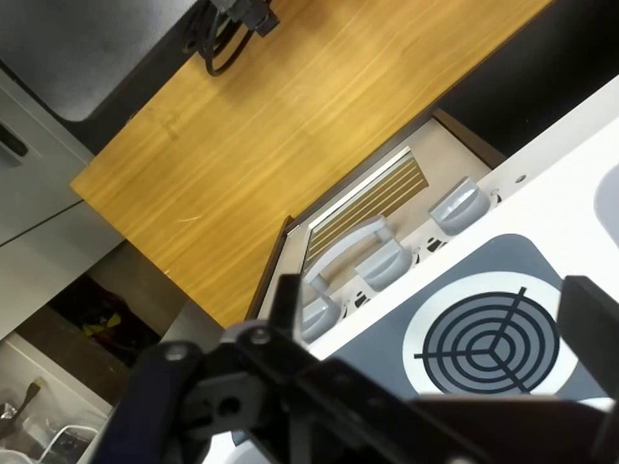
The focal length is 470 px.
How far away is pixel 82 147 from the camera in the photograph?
1.180 meters

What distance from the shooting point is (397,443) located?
0.238ft

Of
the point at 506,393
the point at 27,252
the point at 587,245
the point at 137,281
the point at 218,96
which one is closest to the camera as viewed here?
the point at 587,245

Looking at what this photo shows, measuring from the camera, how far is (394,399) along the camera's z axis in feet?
0.284

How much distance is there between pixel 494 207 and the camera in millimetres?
282

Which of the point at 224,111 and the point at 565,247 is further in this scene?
the point at 224,111

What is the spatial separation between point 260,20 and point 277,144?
8.01 inches

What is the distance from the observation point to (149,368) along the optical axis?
0.345 feet

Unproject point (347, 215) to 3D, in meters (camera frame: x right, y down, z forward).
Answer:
(0.048, -0.021, 0.597)

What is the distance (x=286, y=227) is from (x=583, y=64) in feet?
1.594

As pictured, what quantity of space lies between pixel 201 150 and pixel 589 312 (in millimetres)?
726

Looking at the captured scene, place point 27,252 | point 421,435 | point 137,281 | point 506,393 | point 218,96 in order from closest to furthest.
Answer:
point 421,435 → point 506,393 → point 218,96 → point 27,252 → point 137,281

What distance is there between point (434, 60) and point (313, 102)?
7.59 inches

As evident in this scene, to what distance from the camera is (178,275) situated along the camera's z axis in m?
0.887

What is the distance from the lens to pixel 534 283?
283 millimetres

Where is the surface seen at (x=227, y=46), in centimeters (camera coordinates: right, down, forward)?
(-12.3, -28.0, 72.9)

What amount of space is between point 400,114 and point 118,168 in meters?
0.478

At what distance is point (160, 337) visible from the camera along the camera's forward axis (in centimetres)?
115.0

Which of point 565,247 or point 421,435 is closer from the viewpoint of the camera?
point 421,435

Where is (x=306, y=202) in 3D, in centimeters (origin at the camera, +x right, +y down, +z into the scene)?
(-0.4, -5.0, 80.4)

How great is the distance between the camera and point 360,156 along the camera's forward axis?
0.764m

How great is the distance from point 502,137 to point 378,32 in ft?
0.780

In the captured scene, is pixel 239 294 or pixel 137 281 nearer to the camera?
pixel 239 294
